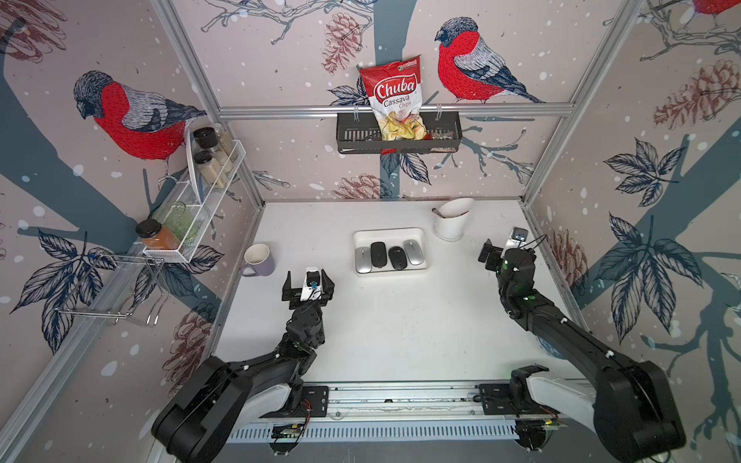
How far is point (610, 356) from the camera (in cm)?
45.6
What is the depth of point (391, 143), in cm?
88.2
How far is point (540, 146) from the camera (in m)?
1.106
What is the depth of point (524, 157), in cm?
115.7
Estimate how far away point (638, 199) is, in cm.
73.1
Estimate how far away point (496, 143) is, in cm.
109.8
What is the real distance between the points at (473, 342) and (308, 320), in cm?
51.6
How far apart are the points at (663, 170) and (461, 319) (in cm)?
63.9
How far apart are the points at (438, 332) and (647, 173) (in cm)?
69.6
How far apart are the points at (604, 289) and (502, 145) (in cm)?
59.9
